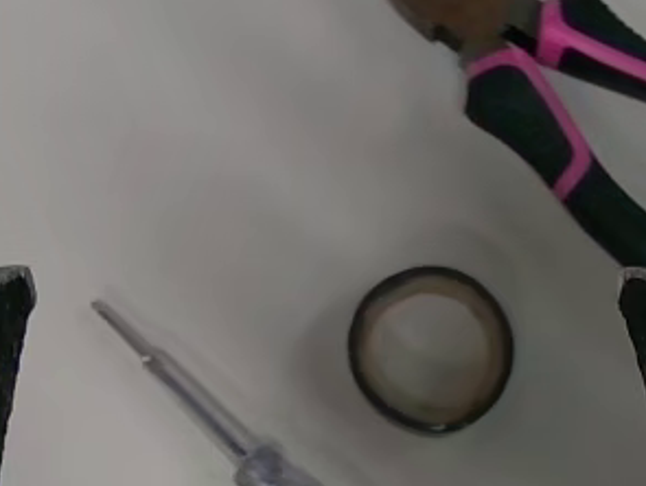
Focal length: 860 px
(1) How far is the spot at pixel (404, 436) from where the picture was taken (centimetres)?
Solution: 21.7 centimetres
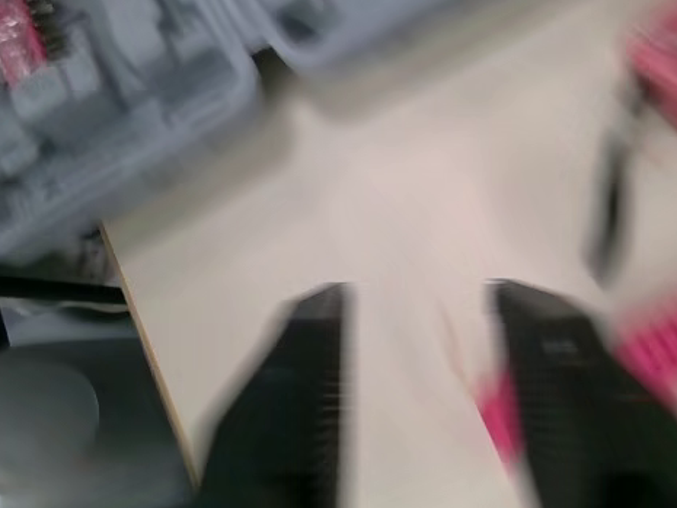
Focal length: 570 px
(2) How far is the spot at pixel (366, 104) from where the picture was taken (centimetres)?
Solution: 20.1 centimetres
